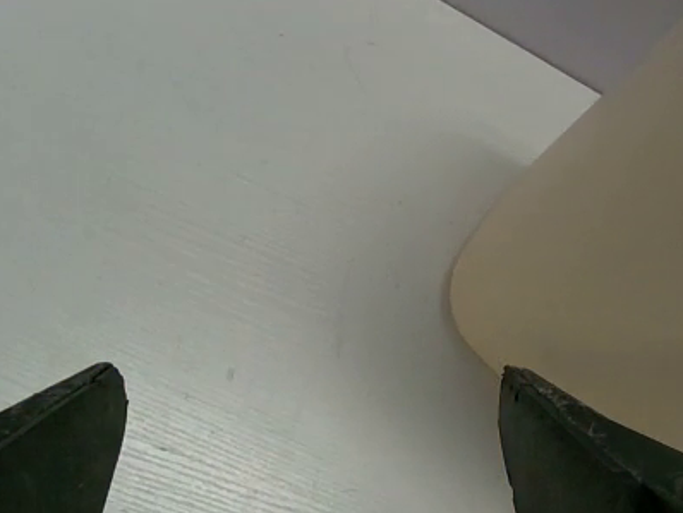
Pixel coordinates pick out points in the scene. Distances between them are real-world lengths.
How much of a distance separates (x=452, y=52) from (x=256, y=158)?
0.648ft

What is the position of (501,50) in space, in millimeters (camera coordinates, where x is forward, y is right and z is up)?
(545, 127, 162)

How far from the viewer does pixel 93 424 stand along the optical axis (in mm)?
128

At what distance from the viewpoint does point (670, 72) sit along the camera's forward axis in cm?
27.3

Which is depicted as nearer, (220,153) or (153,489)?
(153,489)

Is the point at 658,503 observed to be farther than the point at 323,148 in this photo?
No

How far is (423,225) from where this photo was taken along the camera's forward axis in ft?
1.44

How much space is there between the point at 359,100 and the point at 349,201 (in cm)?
8.2

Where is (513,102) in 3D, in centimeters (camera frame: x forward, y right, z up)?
(52.5, 13.2, 11.8)

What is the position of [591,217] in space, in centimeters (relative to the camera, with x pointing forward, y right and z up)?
(30.7, 11.3, 1.8)

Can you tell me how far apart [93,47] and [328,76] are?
15.0 cm

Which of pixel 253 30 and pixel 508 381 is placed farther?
pixel 253 30

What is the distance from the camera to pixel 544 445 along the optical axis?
11.5 centimetres

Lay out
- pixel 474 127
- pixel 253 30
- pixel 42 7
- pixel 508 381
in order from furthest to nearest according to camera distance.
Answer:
pixel 474 127
pixel 253 30
pixel 42 7
pixel 508 381

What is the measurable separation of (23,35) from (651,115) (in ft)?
1.10

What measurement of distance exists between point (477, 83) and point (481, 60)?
25 millimetres

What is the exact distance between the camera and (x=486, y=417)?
0.40 metres

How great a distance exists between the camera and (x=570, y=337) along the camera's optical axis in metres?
0.34

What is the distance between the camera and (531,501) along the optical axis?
0.12m

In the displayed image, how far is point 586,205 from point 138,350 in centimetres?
22.7

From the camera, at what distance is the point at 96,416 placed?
0.13 metres

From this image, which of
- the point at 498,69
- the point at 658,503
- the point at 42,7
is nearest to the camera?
the point at 658,503

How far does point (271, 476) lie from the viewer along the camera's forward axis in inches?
13.14
